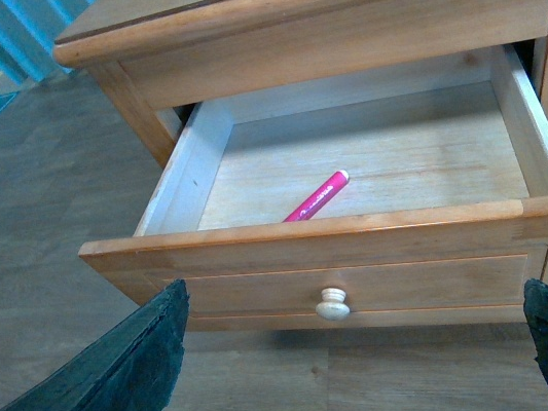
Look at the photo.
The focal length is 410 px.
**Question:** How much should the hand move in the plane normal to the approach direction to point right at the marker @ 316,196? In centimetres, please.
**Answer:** Left 0.7 cm, down 13.8 cm

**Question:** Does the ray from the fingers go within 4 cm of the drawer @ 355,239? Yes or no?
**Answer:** No

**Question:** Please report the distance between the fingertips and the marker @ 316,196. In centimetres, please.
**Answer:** Roughly 31.7 cm

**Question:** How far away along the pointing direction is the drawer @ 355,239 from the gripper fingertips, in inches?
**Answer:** Roughly 5.3 in

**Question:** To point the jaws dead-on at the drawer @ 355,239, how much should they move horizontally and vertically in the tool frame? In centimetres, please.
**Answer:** Right 1.7 cm, down 8.3 cm

